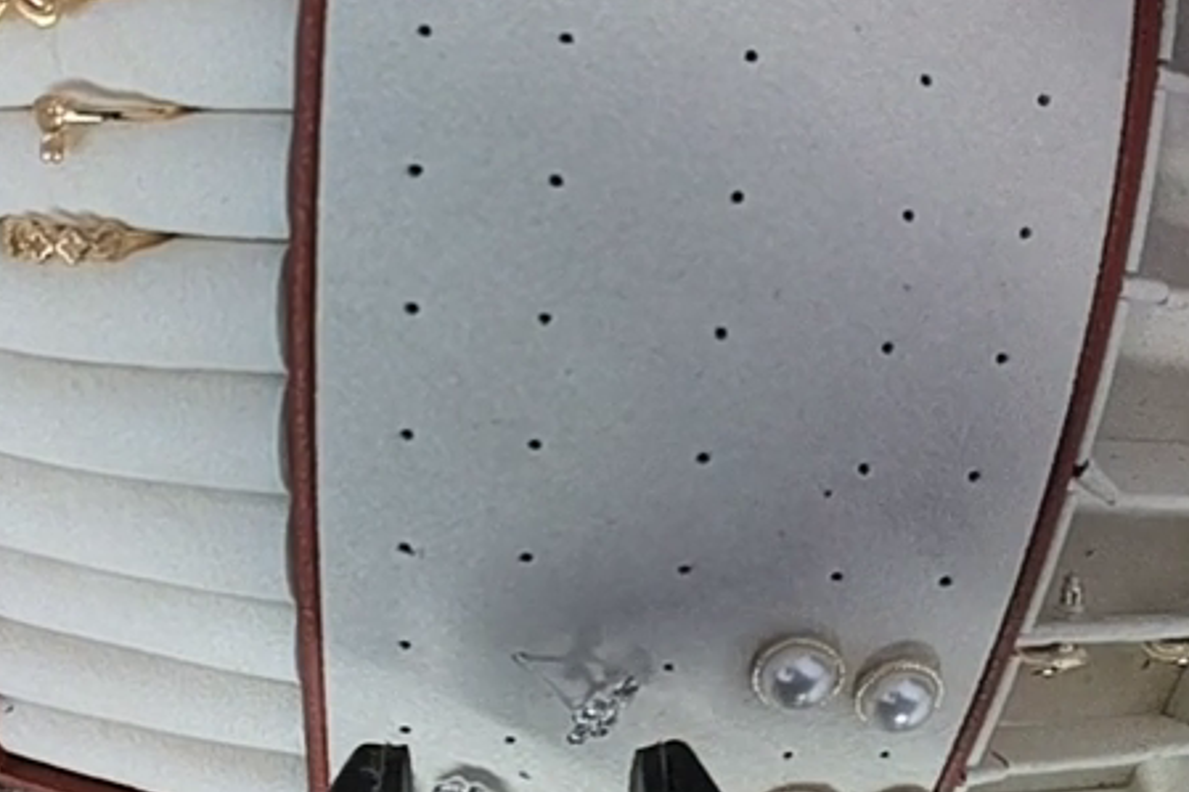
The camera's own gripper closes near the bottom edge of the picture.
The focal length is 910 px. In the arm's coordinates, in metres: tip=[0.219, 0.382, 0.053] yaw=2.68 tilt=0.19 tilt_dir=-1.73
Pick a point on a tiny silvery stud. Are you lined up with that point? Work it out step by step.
Tiny silvery stud: pixel (798, 671)
Where the gripper would land: (529, 699)
Offset right in the picture: about 0.034 m
Offset up in the picture: about 0.007 m
Picture right, in the arm's axes = (cos(yaw), sin(yaw)) = (cos(2.68), sin(2.68)) = (-0.895, 0.445)
Picture up, in the arm's axes = (-sin(yaw), cos(yaw)) = (-0.445, -0.895)
Move = offset right * picture right + offset up * picture up = 0.034 * (-0.895, 0.445) + 0.007 * (-0.445, -0.895) = (-0.034, 0.009) m
Target = tip + move = (0.219, 0.382) + (-0.034, 0.009) = (0.185, 0.391) m
Length of the move = sqrt((-0.034)^2 + 0.009^2) = 0.035 m
Lined up (within 0.02 m)? 0.035 >= 0.02, so no
